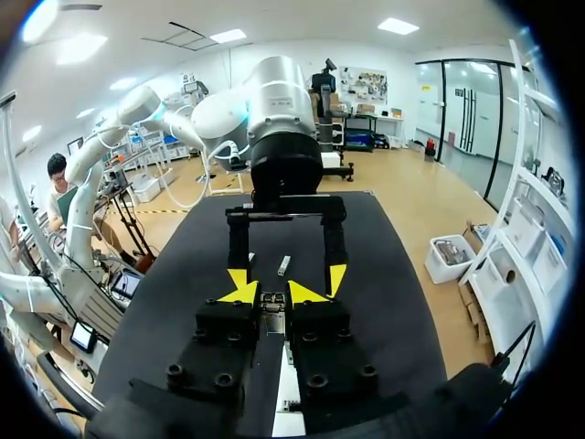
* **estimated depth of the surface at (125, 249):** 163.1 centimeters
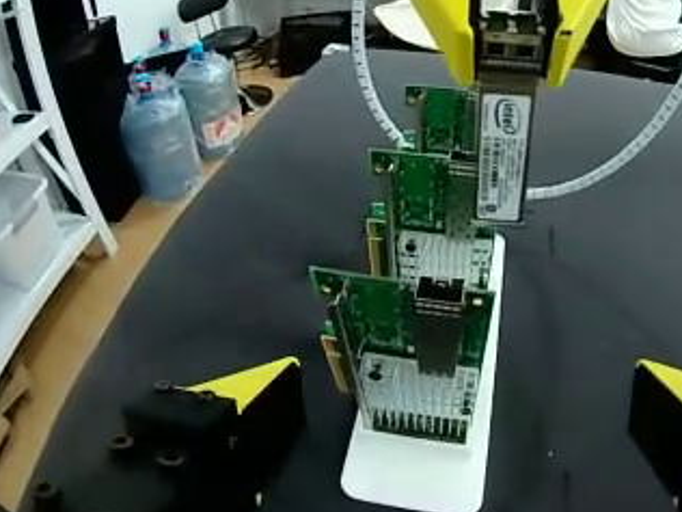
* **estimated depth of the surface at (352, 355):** 18.7 centimeters
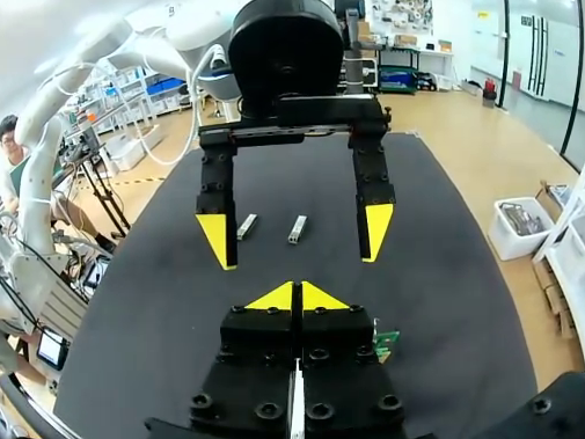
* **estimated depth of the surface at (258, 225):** 41.5 centimeters
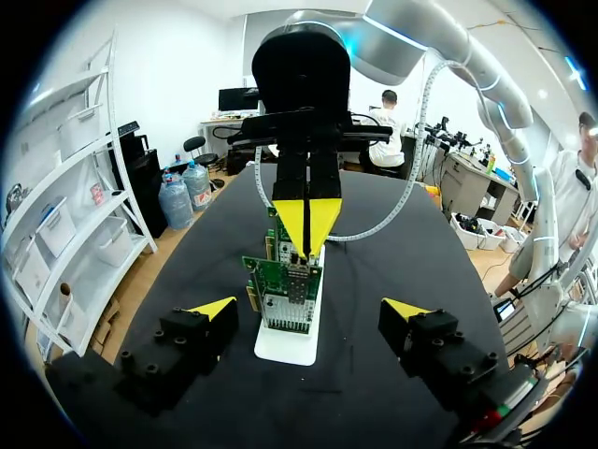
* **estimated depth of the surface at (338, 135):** 13.7 centimeters
